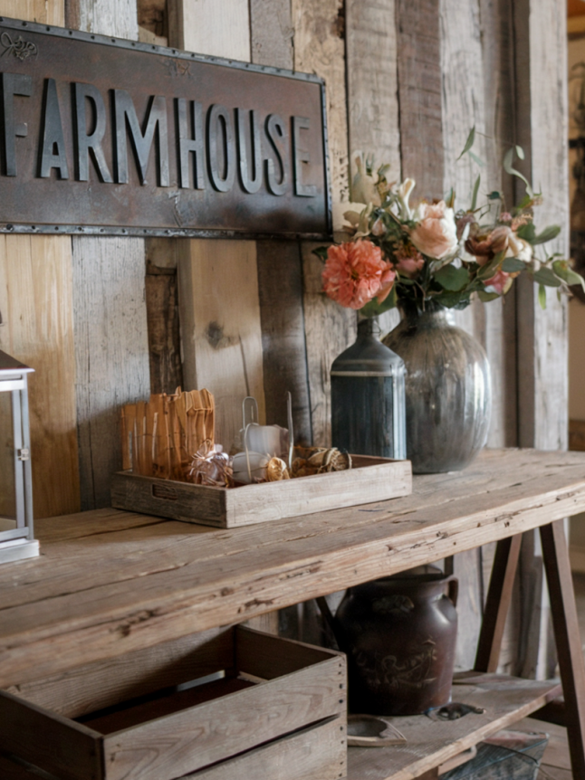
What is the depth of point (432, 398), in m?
1.849
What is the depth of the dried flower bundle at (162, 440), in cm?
153.7
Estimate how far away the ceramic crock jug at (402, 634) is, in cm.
178.8
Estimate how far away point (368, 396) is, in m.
1.753
